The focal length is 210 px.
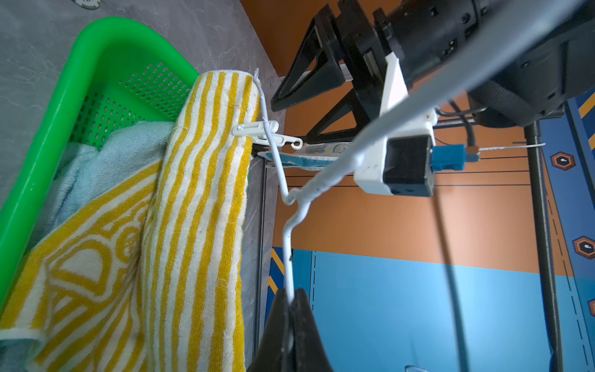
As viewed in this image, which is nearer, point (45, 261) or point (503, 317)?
point (45, 261)

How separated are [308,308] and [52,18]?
0.359 metres

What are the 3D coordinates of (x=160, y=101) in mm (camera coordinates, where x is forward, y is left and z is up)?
(302, 190, 109)

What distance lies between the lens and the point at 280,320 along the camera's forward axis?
0.075 m

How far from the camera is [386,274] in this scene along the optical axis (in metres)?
0.597

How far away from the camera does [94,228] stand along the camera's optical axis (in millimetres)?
198

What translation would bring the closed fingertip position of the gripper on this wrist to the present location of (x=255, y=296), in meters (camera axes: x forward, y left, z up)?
(0.515, 0.106, -0.264)

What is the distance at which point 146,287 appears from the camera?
0.178m

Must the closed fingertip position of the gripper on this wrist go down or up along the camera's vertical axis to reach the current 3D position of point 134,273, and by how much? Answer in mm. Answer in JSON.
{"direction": "down", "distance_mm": 41}

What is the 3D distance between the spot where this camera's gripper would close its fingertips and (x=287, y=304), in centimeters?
1.4

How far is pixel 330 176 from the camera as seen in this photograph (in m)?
0.088

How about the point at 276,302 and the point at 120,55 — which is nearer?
the point at 276,302

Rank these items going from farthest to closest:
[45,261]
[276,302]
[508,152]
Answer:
[508,152], [45,261], [276,302]

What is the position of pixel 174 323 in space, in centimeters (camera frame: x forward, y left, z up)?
(15.8, 8.8, -10.0)

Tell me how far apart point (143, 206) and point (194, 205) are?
0.087 metres

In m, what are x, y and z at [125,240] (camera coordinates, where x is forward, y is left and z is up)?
(0.213, 0.170, -0.056)

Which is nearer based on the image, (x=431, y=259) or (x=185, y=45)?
(x=185, y=45)

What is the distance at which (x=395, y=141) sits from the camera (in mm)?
130

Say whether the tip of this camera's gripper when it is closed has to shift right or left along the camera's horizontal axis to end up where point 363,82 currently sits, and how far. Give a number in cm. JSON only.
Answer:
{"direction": "right", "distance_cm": 5.8}

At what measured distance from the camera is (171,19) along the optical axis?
1.173 feet

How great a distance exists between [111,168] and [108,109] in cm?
9.4

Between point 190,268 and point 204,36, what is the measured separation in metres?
0.445

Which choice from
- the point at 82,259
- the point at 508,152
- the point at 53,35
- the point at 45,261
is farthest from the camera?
the point at 508,152

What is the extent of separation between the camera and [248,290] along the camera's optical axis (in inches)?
22.65

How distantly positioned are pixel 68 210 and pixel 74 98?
101 mm

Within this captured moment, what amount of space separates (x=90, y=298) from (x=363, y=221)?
24.36 inches

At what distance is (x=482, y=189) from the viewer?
572mm
